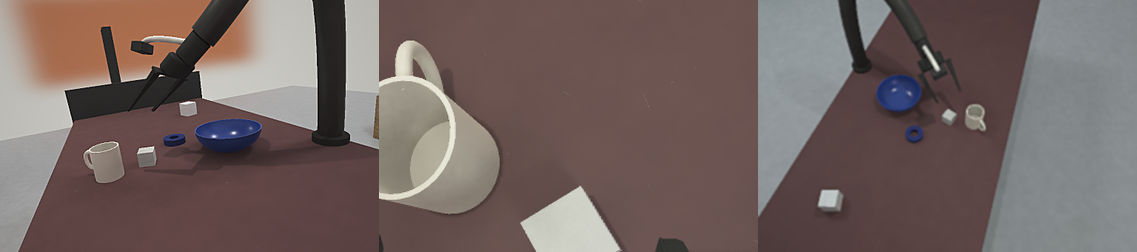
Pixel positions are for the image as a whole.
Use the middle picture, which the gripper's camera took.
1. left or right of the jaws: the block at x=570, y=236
right
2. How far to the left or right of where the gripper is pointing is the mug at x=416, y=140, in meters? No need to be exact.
0.08 meters to the left
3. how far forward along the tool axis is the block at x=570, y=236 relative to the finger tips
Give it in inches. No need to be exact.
roughly 3 inches
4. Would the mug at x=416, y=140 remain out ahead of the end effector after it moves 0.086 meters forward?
yes
